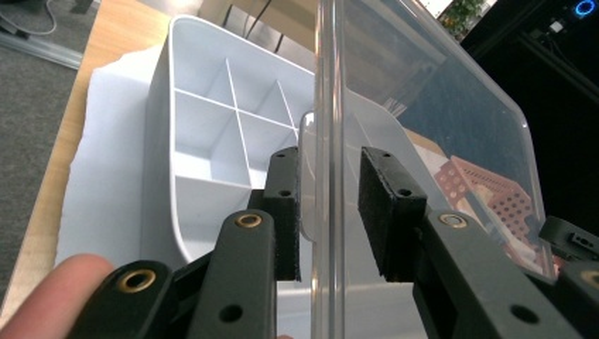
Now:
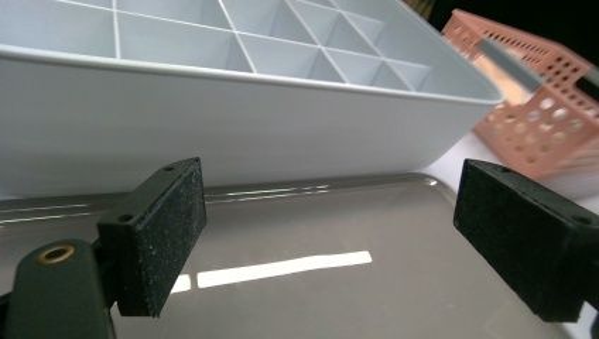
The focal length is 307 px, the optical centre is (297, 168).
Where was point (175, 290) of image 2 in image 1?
out of view
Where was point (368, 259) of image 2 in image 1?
out of view
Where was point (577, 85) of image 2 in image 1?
[524, 219]
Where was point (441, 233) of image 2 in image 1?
out of view
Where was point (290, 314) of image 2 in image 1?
out of view
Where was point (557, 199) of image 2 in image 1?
on the gripper
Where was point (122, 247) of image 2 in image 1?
on the gripper
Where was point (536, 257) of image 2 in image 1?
on the gripper
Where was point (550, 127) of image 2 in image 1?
hidden
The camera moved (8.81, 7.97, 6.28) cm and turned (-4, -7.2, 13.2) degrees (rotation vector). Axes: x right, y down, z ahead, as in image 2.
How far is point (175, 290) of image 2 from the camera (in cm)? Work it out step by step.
In image 1: out of view, so can't triangulate
Estimated depth ≈ 12.5 cm
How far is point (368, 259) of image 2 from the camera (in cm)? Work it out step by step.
In image 1: out of view, so can't triangulate
Estimated depth ≈ 17.2 cm
